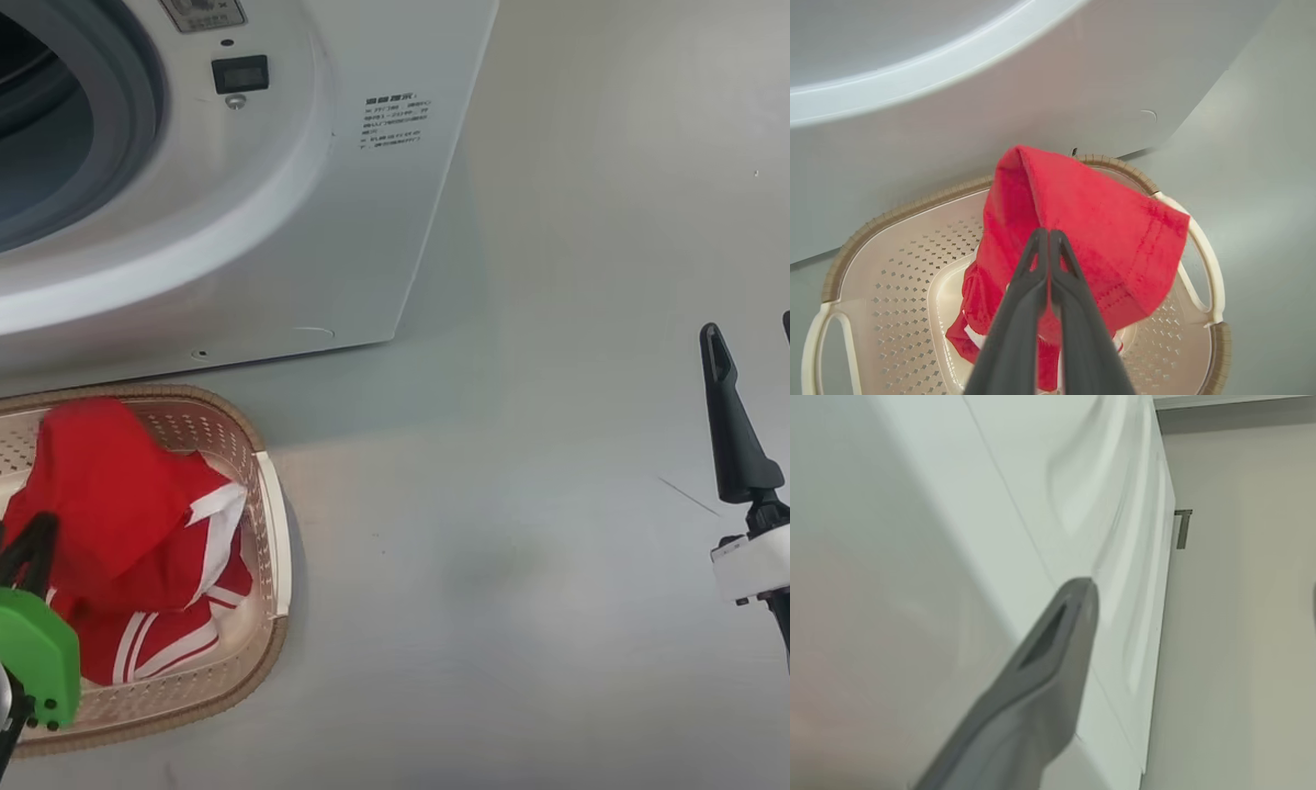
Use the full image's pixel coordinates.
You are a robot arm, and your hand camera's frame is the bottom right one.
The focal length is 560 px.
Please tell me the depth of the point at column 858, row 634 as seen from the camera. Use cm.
Looks like 31.7 cm.
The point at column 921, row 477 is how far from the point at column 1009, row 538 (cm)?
It comes to 7.0 cm.
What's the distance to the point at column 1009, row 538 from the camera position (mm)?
294 mm or so.
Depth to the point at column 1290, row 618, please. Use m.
Roughly 0.596 m.
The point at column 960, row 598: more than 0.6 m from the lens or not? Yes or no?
no
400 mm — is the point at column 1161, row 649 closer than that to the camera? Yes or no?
no
